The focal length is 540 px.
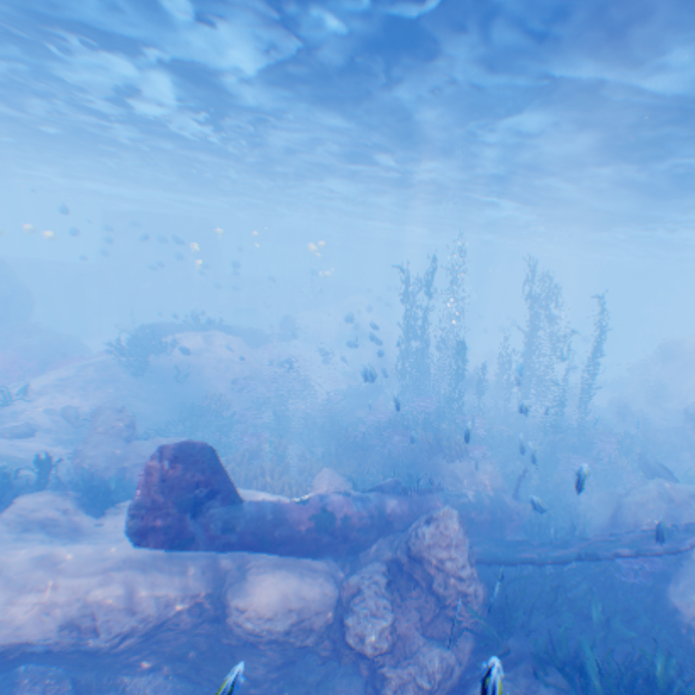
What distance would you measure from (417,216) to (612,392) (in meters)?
21.0

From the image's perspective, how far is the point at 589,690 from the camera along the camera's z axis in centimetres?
778

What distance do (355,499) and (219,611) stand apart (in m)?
3.45

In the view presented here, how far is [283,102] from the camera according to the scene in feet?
70.1

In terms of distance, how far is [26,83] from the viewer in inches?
940

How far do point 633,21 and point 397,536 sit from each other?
12.4 m

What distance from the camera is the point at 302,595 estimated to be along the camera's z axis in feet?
32.6

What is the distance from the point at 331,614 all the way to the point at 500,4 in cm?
1323

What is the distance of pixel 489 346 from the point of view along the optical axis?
77281 mm

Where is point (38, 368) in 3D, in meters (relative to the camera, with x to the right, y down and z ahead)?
(-14.50, 1.25, 28.04)

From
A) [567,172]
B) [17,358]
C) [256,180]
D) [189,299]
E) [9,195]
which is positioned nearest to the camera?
[567,172]

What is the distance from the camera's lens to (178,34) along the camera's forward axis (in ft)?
55.2

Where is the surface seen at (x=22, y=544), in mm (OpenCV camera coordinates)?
(-6310, 3968, 11210)

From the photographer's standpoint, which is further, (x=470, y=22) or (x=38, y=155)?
(x=38, y=155)

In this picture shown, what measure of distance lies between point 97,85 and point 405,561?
21.1 meters

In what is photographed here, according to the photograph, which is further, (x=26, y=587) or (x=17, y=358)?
(x=17, y=358)

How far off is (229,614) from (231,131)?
2245 cm

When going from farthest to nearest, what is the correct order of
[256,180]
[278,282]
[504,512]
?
[278,282] > [256,180] > [504,512]

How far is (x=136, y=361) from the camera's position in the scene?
24.8 m

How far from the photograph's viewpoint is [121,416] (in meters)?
17.4

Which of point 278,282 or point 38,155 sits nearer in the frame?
point 38,155

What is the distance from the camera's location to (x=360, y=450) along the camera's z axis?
2025cm

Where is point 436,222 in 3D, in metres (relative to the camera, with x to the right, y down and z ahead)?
(8.08, -10.64, 48.39)
